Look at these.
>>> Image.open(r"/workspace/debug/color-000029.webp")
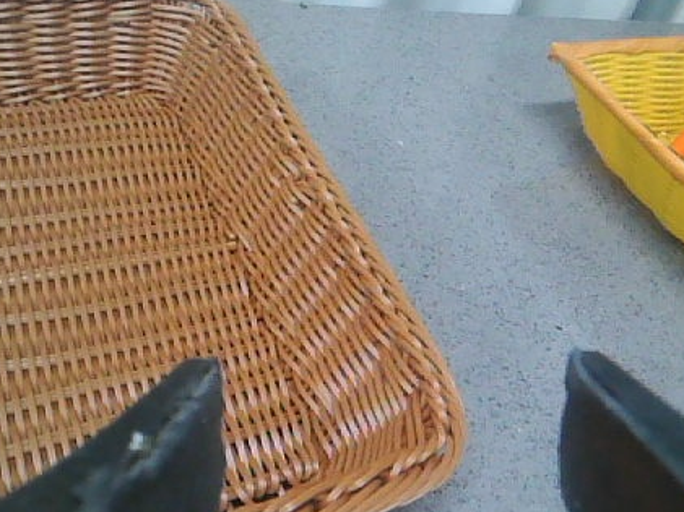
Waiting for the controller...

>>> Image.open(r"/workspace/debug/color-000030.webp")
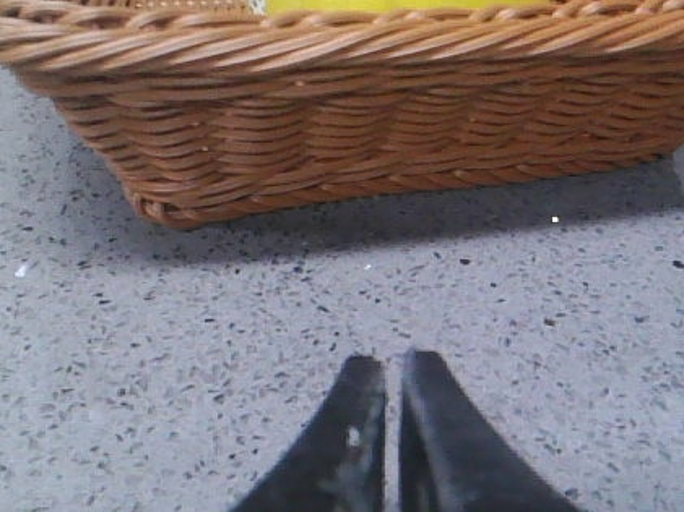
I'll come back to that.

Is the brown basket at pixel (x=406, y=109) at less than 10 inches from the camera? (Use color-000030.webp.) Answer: yes
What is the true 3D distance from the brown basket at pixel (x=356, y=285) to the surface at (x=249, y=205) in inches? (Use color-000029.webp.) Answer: They're about 3 inches apart.
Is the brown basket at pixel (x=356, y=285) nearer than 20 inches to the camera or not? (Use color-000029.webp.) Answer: yes
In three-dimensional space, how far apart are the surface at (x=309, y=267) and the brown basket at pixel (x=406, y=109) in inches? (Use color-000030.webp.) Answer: Close to 2 inches.
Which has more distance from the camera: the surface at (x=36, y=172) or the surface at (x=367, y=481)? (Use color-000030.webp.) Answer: Probably the surface at (x=36, y=172).
